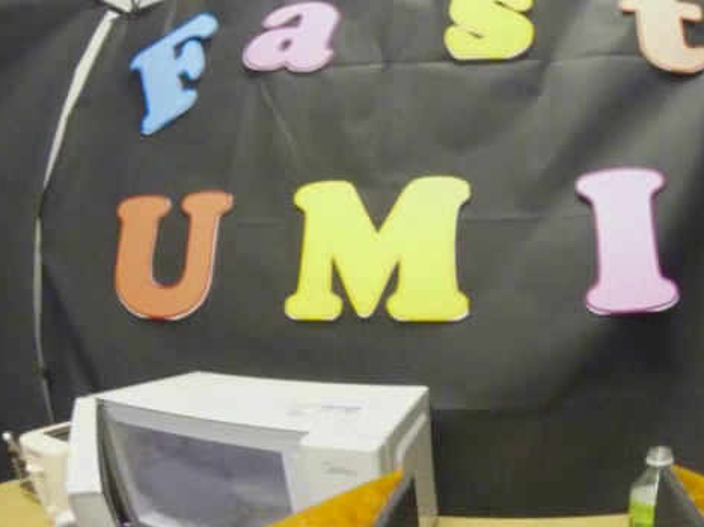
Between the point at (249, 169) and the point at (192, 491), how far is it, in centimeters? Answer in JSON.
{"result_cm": 70.2}

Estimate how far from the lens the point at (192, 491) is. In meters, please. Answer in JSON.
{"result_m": 0.583}

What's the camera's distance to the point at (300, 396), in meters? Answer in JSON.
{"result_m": 0.674}

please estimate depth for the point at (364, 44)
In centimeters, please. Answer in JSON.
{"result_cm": 95.7}

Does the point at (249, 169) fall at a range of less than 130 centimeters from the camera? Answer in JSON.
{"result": true}

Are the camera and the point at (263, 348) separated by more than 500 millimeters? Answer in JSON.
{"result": true}

